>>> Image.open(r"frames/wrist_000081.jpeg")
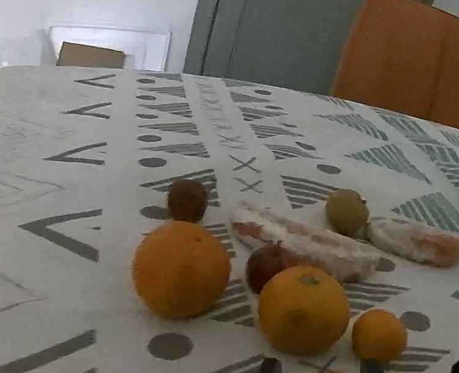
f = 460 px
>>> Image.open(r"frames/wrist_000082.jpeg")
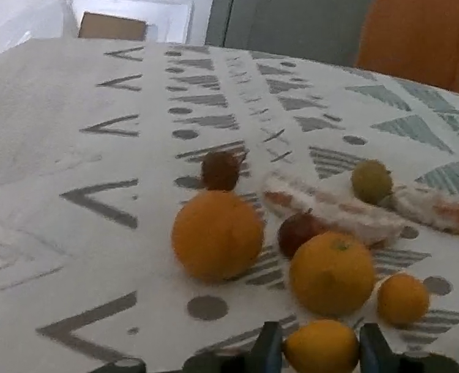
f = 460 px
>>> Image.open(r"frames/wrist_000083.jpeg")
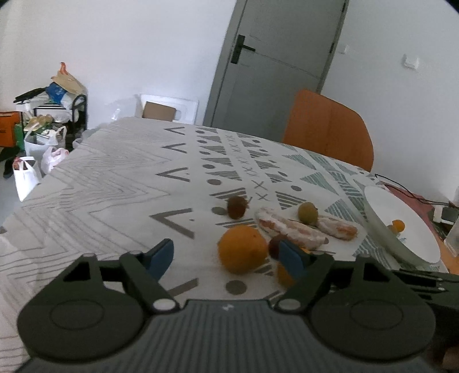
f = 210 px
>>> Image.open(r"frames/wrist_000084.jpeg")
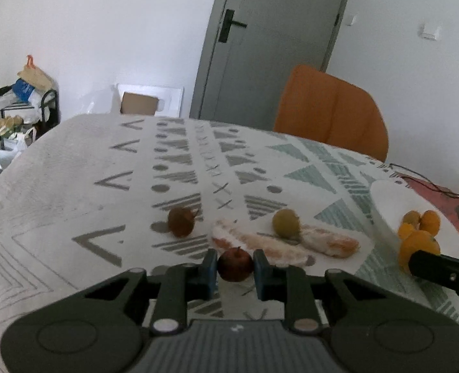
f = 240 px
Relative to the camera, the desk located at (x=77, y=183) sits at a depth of 0.213 m.
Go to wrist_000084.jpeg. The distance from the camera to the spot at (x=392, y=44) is 0.884 m.
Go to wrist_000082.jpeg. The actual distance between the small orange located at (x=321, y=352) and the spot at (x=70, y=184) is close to 0.174 m.
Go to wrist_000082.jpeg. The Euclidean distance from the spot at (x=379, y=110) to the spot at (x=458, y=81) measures 0.490 m.
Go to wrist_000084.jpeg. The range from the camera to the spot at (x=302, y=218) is 0.245 m.
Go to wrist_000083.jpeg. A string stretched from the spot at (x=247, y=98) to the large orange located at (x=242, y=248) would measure 1.568 m.
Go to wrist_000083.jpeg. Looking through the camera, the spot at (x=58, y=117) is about 1.150 m away.
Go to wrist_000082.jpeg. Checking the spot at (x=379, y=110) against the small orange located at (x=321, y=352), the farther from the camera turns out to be the spot at (x=379, y=110).
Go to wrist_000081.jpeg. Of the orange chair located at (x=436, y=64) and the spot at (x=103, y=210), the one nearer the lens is the spot at (x=103, y=210).
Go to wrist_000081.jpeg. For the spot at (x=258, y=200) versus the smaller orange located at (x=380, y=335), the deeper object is the spot at (x=258, y=200).
